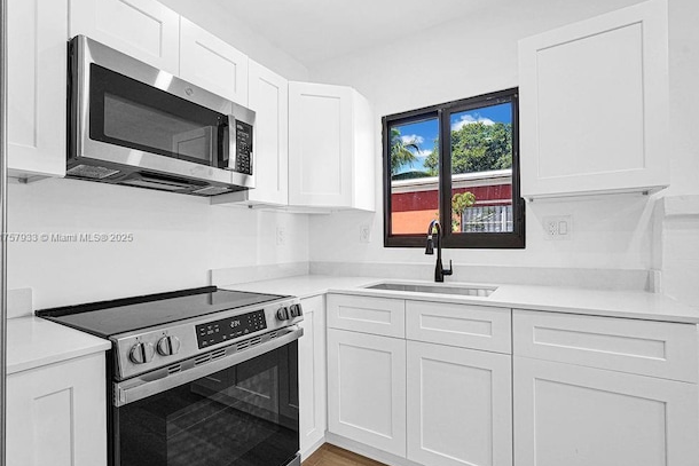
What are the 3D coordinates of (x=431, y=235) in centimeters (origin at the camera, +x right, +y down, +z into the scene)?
(51, 2, 229)

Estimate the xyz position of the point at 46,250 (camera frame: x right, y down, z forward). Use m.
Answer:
(-1.21, 0.07, 1.46)

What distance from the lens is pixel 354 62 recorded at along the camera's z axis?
9.21 ft

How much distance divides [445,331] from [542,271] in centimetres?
78

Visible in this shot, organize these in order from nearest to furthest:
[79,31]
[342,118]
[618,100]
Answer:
[79,31] < [618,100] < [342,118]

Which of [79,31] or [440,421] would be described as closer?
[79,31]

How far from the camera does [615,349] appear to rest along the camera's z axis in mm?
1373

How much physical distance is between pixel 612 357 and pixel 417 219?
4.84ft

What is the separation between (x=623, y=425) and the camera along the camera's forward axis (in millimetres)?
1358

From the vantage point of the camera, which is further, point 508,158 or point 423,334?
point 508,158

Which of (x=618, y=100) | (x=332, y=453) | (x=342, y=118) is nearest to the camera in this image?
(x=618, y=100)

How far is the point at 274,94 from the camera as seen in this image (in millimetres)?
2165

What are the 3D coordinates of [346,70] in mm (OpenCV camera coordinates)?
(-22, -1261, 2850)

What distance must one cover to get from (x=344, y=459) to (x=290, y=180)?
1635mm

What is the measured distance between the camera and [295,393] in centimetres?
174

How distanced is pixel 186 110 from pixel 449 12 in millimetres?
1756

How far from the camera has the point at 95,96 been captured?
1.27 meters

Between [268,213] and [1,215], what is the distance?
203 centimetres

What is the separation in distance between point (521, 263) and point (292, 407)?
1.51 metres

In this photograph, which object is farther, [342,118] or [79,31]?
[342,118]

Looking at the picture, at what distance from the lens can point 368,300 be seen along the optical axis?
196cm

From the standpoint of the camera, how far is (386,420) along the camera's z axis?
189 cm

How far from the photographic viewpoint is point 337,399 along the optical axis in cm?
204
